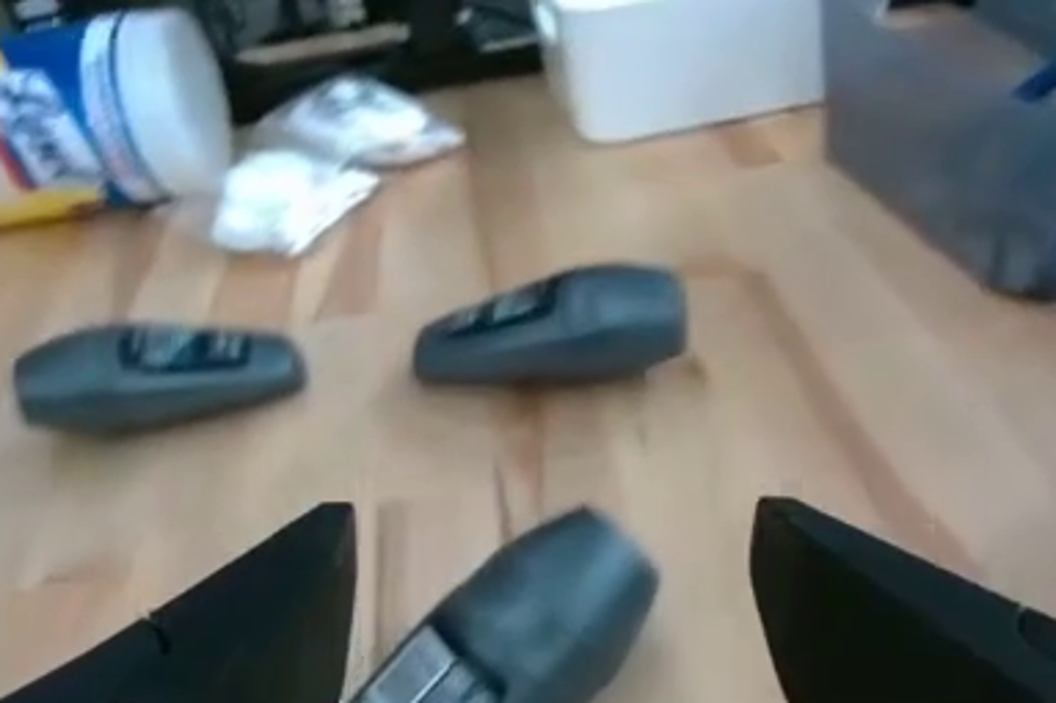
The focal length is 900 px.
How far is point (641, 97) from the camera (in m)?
0.507
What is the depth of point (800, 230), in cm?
42.2
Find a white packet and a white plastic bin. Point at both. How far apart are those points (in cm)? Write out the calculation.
White packet: at (357, 122), depth ≈ 52.1 cm
White plastic bin: at (679, 45), depth ≈ 48.9 cm
Offset across the image ≈ 18.4 cm
Depth offset = 52.1 − 48.9 = 3.2 cm
Total distance = √(offset across the image² + depth offset²) = √(18.4² + 3.2²) = 18.7 cm
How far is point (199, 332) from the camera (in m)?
0.371
